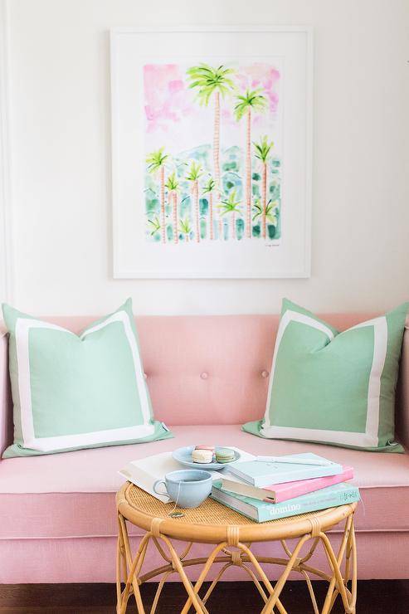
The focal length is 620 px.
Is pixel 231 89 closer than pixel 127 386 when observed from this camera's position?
No

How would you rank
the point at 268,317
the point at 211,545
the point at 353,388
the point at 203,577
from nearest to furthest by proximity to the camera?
the point at 203,577, the point at 211,545, the point at 353,388, the point at 268,317

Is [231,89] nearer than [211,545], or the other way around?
[211,545]

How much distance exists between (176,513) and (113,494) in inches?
16.3

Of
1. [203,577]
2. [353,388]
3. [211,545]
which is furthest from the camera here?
[353,388]

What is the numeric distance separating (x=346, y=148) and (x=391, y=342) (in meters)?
0.91

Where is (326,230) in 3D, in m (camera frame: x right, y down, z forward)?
(0.50, -0.31, 2.54)

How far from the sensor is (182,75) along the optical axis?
246 centimetres

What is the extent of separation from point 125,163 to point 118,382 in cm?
93

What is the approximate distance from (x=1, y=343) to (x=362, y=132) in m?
1.62

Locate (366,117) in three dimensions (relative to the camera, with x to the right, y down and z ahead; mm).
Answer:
(653, -765, 2500)

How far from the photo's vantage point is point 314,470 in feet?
4.41

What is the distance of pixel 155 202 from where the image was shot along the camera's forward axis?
2.50 metres

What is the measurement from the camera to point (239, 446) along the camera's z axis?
76.4 inches

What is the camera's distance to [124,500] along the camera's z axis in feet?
4.45

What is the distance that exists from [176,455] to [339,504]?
15.1 inches

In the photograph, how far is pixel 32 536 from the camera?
5.45 feet

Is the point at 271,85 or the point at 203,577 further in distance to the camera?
the point at 271,85

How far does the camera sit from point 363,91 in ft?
8.18

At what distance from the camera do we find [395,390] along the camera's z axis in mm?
2062

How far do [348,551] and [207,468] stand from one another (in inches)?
14.8

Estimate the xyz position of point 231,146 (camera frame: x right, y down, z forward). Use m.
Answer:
(0.11, -0.64, 2.49)

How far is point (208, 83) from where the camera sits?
97.0 inches
